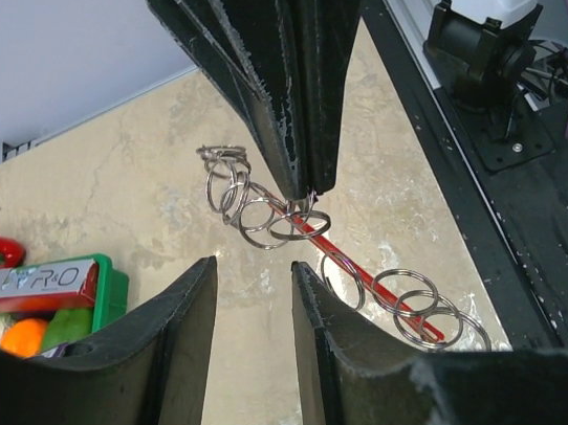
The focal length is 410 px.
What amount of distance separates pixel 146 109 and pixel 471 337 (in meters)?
0.57

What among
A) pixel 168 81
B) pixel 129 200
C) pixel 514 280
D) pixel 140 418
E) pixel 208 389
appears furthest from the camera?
pixel 168 81

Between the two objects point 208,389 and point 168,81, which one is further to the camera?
point 168,81

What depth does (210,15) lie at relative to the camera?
9.8 cm

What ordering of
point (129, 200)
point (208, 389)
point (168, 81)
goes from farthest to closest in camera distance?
point (168, 81) → point (129, 200) → point (208, 389)

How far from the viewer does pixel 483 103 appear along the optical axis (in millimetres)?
449

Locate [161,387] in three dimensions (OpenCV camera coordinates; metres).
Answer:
(-0.022, 0.032, 0.074)

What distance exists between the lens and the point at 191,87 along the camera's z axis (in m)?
0.65

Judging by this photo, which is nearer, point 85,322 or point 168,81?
point 85,322

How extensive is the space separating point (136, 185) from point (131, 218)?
52 millimetres

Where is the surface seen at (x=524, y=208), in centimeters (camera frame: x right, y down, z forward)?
(24.9, -0.4, 42.4)

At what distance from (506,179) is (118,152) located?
55.3cm

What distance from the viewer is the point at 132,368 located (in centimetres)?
6.0

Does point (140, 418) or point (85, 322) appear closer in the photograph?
point (140, 418)

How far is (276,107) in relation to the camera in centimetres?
9.8

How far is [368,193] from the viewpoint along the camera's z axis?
0.49 meters

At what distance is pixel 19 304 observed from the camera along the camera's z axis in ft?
1.68

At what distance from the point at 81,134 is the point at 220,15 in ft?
2.34

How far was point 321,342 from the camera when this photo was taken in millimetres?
78

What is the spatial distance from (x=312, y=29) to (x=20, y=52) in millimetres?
711

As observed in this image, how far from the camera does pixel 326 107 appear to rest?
0.10 m

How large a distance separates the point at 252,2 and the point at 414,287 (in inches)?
15.98

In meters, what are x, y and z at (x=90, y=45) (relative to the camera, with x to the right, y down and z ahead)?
(-0.309, -0.267, 0.634)
